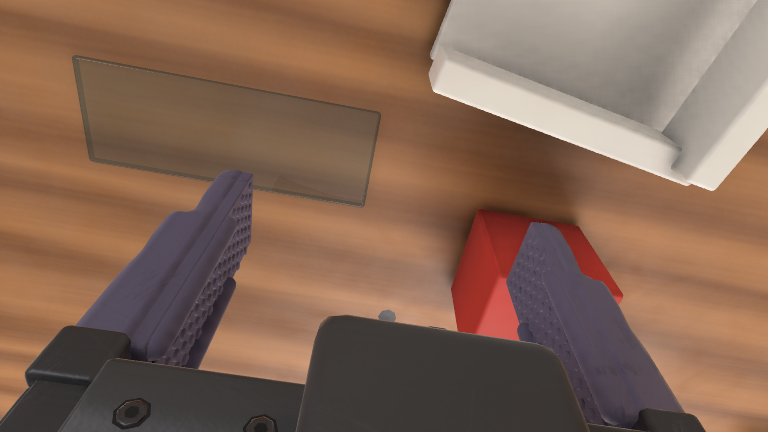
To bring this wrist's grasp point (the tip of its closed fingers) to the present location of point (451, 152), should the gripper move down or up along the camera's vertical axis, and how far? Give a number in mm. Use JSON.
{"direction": "up", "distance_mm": 41}

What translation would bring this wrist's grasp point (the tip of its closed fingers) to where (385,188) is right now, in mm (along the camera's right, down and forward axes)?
(-1, -22, 107)

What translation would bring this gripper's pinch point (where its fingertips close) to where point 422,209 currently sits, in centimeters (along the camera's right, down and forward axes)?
(2.2, -0.9, 11.4)

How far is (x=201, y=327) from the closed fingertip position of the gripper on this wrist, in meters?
0.068

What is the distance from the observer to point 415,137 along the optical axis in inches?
9.77

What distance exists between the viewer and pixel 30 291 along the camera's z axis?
31.3cm

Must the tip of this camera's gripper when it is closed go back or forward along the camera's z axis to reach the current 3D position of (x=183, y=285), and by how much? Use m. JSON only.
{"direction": "back", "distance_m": 0.059}

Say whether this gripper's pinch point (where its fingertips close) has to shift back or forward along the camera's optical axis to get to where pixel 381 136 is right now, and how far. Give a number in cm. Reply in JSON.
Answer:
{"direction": "forward", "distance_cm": 9.0}

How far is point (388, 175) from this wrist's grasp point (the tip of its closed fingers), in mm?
106

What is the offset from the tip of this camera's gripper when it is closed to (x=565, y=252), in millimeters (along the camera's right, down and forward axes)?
(55, 6, -19)

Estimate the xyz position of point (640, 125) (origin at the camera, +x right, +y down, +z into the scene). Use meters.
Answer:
(0.121, -0.043, 0.212)

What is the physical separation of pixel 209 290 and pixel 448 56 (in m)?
0.130

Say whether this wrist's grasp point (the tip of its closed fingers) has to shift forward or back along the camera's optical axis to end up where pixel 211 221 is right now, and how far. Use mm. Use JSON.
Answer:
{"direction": "back", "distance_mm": 38}

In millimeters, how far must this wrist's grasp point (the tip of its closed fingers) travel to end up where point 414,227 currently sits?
122

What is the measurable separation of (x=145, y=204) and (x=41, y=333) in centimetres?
15.8

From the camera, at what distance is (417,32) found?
0.220m

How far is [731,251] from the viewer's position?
11.14 inches

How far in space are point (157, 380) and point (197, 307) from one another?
0.044 metres

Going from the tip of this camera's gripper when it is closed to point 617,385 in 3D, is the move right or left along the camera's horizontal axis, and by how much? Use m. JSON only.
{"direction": "right", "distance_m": 0.049}

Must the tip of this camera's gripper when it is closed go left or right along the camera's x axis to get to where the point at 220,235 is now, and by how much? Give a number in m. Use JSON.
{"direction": "left", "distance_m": 0.044}
